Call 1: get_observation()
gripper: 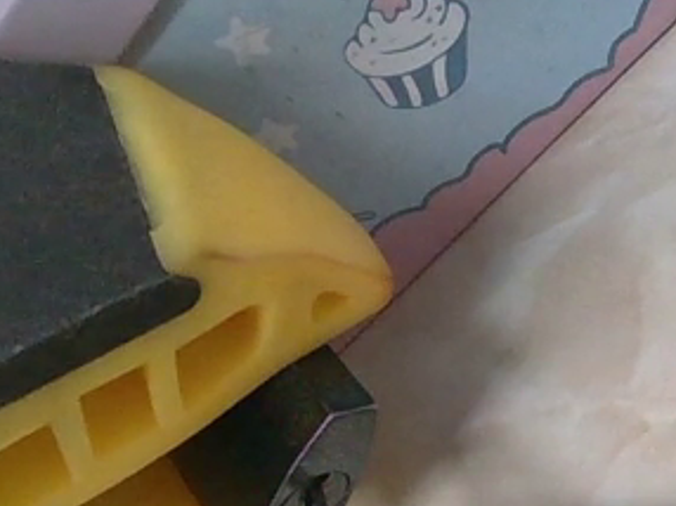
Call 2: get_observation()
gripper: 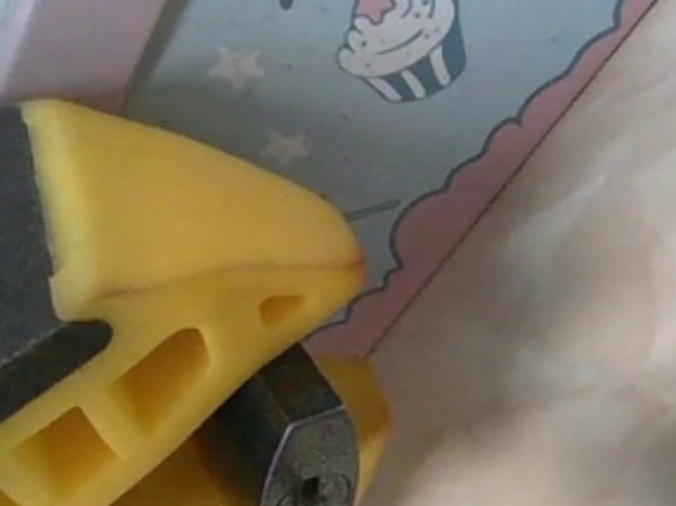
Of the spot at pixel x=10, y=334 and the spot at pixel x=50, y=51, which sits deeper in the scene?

The spot at pixel x=50, y=51

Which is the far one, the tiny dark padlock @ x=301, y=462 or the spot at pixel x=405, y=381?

The spot at pixel x=405, y=381

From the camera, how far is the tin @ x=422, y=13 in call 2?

12.2 centimeters

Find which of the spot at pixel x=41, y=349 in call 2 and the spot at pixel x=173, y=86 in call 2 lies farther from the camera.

The spot at pixel x=173, y=86 in call 2

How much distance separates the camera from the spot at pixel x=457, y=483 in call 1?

12.7 centimeters

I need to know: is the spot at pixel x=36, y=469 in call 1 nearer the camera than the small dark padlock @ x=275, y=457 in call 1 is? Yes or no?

Yes

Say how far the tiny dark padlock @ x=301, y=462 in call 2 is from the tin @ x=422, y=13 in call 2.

5.9 centimeters

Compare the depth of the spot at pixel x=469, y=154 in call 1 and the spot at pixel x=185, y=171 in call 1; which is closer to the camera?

The spot at pixel x=185, y=171 in call 1

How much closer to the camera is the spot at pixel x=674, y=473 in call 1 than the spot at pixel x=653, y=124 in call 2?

2.2 centimeters

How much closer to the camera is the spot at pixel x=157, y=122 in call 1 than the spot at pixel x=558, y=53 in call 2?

2.2 centimeters

